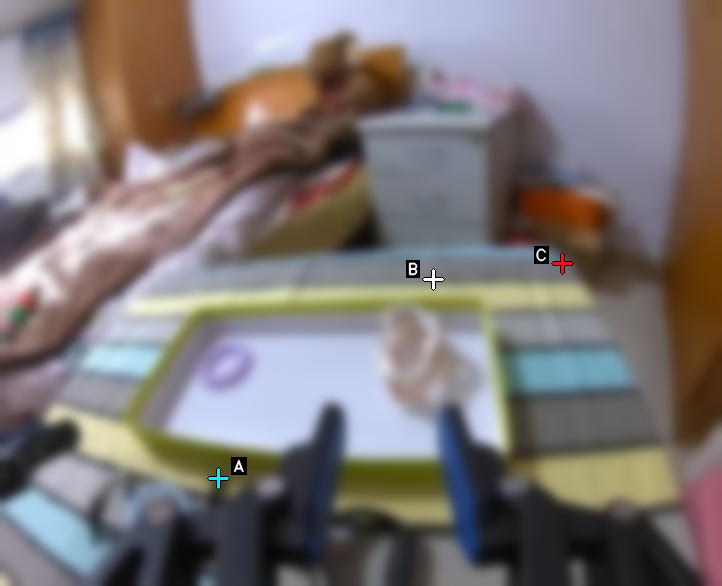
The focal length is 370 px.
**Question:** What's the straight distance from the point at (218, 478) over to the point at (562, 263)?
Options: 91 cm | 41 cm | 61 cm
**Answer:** 41 cm

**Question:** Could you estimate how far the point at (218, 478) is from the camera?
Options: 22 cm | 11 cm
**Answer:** 22 cm

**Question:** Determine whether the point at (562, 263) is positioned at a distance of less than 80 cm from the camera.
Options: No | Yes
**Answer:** Yes

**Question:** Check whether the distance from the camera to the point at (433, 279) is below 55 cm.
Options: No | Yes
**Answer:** Yes

